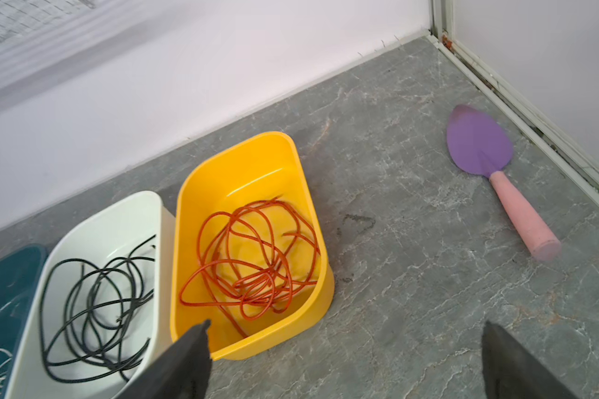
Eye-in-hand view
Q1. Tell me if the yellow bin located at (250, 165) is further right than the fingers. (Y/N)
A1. N.

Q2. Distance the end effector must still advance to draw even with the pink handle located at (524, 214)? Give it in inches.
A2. The remaining forward travel before the fingers are even with the pink handle located at (524, 214) is 7.3 in.

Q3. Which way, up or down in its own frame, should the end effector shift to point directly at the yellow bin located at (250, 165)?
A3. For pointing at the yellow bin located at (250, 165), the required vertical shift in the gripper's frame is down.

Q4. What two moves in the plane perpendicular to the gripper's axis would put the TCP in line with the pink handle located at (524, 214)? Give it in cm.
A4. To center the pink handle located at (524, 214) on the tool axis, the gripper moves 17.6 cm right and 8.8 cm down.

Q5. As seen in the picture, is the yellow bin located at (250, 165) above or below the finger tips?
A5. The yellow bin located at (250, 165) appears above the finger tips in the picture.

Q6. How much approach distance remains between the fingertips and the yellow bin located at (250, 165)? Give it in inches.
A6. For the fingertips to be even with the yellow bin located at (250, 165), the arm must advance 13.3 in.

